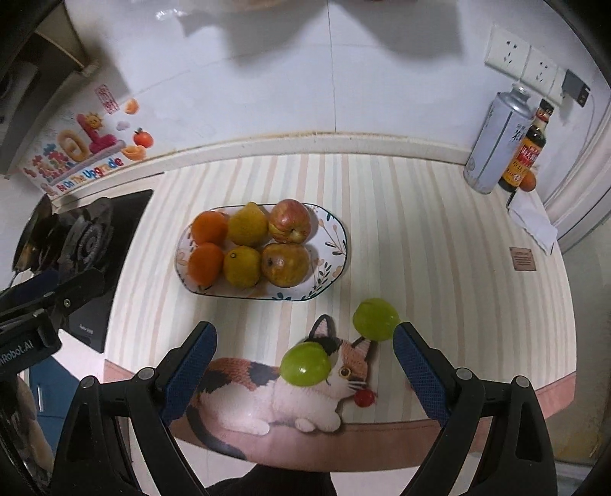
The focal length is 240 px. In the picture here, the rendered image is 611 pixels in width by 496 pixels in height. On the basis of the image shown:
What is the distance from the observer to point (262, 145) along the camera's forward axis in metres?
0.45

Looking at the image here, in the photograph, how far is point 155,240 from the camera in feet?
1.39

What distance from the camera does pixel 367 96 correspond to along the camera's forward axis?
0.34 metres

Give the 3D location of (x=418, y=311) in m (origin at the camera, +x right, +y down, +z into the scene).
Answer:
(0.168, 0.076, 0.311)

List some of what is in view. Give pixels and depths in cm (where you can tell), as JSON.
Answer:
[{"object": "folded white paper", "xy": [533, 223]}, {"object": "grey can", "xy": [497, 149]}, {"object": "oval patterned plate", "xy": [334, 248], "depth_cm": 34.9}, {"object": "black gas stove", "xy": [82, 237]}, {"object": "small red fruit", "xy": [365, 399], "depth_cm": 25.5}, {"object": "dark sauce bottle", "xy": [525, 157]}]

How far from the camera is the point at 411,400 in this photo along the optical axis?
0.850 ft

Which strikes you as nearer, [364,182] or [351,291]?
[351,291]

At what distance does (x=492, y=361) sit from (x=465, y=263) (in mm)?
173

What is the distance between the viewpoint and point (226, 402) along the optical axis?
285mm

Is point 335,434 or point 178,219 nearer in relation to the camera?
point 335,434

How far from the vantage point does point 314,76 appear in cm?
31.2

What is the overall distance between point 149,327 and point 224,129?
419 millimetres

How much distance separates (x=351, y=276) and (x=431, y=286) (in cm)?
12.8

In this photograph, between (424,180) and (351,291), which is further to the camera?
(424,180)

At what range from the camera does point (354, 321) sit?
29.2 centimetres

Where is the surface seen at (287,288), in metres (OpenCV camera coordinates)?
(-0.023, 0.042, 0.337)

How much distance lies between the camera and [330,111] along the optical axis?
1.251ft

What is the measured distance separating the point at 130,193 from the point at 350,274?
1.994ft
